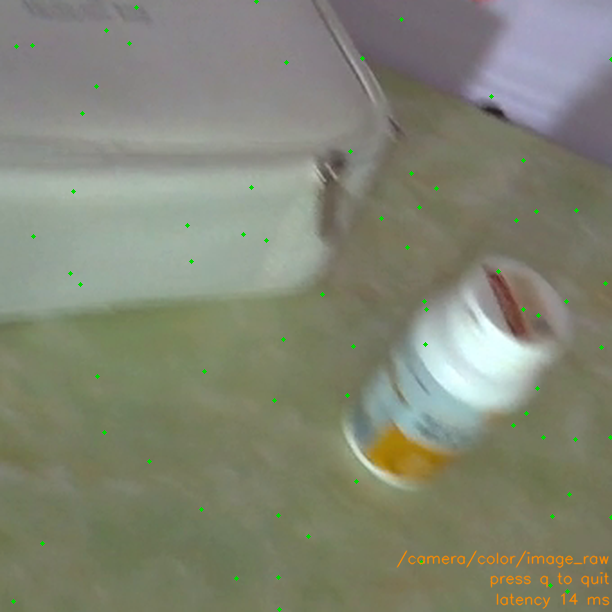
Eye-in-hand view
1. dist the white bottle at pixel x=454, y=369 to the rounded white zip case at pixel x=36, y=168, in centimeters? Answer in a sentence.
The distance separating the white bottle at pixel x=454, y=369 and the rounded white zip case at pixel x=36, y=168 is roughly 16 cm.
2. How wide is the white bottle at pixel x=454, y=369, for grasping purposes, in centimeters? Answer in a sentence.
The real-world width of the white bottle at pixel x=454, y=369 is close to 5 cm.
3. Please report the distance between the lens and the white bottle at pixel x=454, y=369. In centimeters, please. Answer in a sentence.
The white bottle at pixel x=454, y=369 lies at roughly 25 cm from the camera.
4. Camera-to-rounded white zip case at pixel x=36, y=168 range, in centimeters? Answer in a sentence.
The range from the camera to the rounded white zip case at pixel x=36, y=168 is 24 cm.
